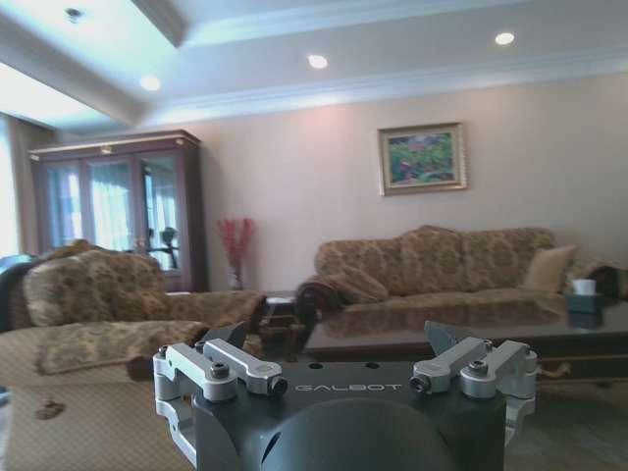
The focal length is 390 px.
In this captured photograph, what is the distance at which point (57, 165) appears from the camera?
3555mm

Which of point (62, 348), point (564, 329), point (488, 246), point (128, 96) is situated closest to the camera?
point (62, 348)

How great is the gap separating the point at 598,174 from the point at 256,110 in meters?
3.19

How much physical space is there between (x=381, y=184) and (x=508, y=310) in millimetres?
1867

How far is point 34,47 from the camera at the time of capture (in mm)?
2651

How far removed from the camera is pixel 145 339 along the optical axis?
1.39 m

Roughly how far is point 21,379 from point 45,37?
233.8 cm

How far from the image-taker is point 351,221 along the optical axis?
12.013 ft

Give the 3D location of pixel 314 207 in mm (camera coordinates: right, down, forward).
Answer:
(-10, -327, 3697)

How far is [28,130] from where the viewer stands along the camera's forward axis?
11.934 feet

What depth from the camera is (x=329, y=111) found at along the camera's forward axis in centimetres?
368.6

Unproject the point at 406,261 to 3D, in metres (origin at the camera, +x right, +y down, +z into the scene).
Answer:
(0.784, 0.169, 3.326)

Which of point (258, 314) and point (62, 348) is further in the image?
point (258, 314)

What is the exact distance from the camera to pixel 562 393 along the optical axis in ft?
6.89

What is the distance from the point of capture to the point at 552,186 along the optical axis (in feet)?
11.36

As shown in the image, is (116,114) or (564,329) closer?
(564,329)

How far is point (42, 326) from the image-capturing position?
5.116 ft

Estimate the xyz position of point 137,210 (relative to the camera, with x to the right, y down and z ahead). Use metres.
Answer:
(-1.588, -0.281, 3.444)

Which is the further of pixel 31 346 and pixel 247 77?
pixel 247 77

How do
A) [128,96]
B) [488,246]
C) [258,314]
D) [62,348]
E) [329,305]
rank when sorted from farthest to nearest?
[128,96] > [488,246] > [329,305] > [258,314] > [62,348]

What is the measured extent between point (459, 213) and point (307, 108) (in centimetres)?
174.2

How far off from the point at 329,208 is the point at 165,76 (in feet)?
6.02

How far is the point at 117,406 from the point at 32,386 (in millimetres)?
315
